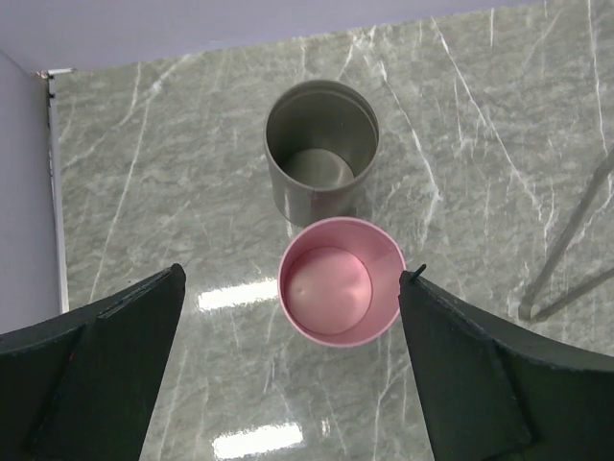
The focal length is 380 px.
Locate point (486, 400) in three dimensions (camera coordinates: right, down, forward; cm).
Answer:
(3.8, 3.5, 7.7)

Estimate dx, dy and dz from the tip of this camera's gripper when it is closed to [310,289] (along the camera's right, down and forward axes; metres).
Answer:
(0.011, 0.050, 0.300)

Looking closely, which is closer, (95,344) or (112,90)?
(95,344)

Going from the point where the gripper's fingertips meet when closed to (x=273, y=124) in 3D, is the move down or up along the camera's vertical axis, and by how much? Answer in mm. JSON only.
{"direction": "up", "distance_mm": 120}

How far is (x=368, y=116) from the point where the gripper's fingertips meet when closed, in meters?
0.24

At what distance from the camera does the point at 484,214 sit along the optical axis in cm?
47.8

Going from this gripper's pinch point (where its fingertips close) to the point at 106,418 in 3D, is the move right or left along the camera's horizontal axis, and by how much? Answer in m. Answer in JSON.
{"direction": "left", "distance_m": 0.045}

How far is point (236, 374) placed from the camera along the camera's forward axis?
433mm

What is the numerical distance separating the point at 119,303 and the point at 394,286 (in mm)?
278

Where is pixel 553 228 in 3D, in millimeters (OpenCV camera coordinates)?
(317, -6, 476)

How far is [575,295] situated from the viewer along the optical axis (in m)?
0.46

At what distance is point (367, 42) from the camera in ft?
1.73

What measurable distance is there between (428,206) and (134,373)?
43.0cm

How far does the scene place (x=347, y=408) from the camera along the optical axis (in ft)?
1.40

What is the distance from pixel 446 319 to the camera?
9.9cm

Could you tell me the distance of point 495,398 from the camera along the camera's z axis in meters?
0.07

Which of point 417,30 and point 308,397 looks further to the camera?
point 417,30

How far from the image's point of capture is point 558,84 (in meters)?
0.52

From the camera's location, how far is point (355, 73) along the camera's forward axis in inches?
20.29

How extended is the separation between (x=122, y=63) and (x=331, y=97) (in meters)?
0.34

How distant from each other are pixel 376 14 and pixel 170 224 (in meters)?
0.40

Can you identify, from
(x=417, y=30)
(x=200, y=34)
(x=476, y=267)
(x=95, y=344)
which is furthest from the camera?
(x=417, y=30)

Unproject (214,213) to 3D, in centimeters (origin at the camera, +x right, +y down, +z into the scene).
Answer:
(-11.4, -2.4, 47.1)

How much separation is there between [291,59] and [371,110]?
0.786ft

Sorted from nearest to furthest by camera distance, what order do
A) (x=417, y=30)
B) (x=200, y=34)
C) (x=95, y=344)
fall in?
(x=95, y=344) → (x=200, y=34) → (x=417, y=30)

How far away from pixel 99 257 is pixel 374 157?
353 millimetres
